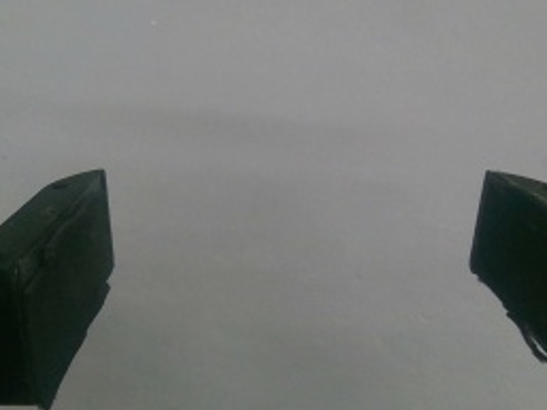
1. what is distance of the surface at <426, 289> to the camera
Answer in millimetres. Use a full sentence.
The camera is separated from the surface at <426, 289> by 145 millimeters.
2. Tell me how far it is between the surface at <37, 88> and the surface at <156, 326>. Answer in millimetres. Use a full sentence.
The estimated distance from the surface at <156, 326> to the surface at <37, 88> is 97 millimeters.
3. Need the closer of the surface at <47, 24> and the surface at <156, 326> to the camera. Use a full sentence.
Between the surface at <47, 24> and the surface at <156, 326>, the one that comes first in depth is the surface at <156, 326>.
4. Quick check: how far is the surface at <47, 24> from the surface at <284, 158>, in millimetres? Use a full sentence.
Measured in 3D, the distance from the surface at <47, 24> to the surface at <284, 158> is 109 millimeters.
